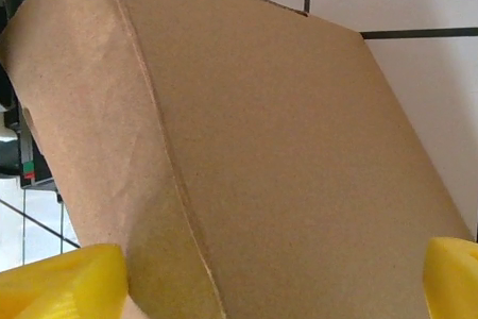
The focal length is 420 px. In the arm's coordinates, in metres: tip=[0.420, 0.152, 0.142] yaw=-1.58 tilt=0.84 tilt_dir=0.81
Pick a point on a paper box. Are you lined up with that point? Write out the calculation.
Paper box: pixel (243, 167)
Going straight down, the gripper lands at: (273, 262)
Error right in the picture ≈ -0.007 m
Error up in the picture ≈ 0.021 m
Picture right, in the arm's axes = (cos(yaw), sin(yaw)) = (cos(-1.58), sin(-1.58)) = (-0.009, -1.000)
Picture up, in the arm's axes = (-sin(yaw), cos(yaw)) = (1.000, -0.009)
Move = error right * picture right + error up * picture up = -0.007 * (-0.009, -1.000) + 0.021 * (1.000, -0.009) = (0.021, 0.007) m
Goal = tip + move = (0.420, 0.152) + (0.021, 0.007) = (0.441, 0.159) m
Distance to move = sqrt(0.021^2 + 0.007^2) = 0.022 m
Lined up (within 0.02 m)? 0.022 >= 0.02, so no
